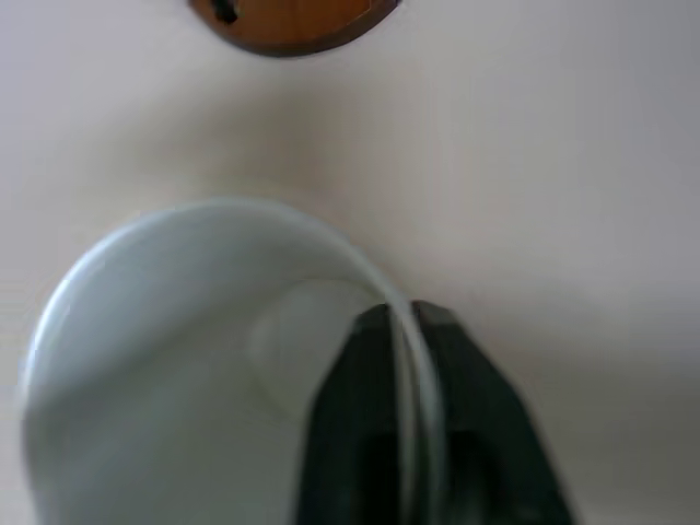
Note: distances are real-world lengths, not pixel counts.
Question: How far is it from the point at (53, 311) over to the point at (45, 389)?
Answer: 1.6 cm

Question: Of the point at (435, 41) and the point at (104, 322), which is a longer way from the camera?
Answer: The point at (435, 41)

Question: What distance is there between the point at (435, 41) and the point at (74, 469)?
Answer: 15.7 cm

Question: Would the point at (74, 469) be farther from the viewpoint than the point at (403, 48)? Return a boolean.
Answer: False

